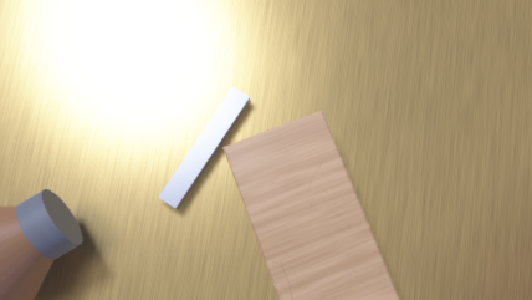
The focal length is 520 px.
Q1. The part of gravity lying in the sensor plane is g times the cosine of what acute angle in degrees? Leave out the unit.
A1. 78

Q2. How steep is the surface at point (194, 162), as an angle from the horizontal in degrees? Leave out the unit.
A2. 0

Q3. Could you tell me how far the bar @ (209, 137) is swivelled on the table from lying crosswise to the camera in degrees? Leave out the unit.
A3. 57

